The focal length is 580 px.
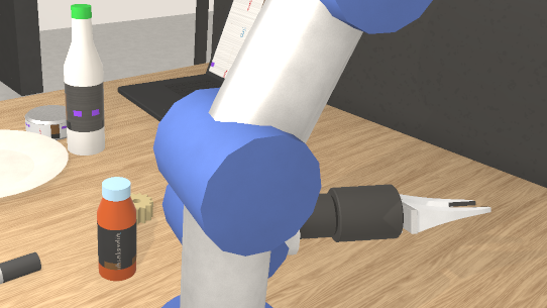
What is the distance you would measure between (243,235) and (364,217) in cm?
19.6

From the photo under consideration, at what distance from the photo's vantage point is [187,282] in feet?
1.561

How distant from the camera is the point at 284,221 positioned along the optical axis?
43.4 cm

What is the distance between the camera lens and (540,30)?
2.923ft

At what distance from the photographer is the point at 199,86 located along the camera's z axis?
1206mm

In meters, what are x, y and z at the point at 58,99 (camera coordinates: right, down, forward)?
(-0.426, -0.107, 1.099)

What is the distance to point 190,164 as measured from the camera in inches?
16.16

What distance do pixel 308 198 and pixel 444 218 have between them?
0.209 metres

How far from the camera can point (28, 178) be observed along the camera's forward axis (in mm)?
790

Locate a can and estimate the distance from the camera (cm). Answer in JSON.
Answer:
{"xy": [47, 121], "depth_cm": 90.9}

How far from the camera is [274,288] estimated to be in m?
0.642

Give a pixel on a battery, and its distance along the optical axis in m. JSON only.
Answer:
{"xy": [5, 272], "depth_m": 0.586}

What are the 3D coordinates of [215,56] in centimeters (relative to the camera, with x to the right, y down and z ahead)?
(-13.0, -21.9, 127.7)

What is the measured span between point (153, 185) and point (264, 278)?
1.261 feet

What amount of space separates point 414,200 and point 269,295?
0.603 ft

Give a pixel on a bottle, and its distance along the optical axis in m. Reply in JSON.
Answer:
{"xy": [116, 230], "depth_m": 0.593}

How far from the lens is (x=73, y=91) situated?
2.767 feet
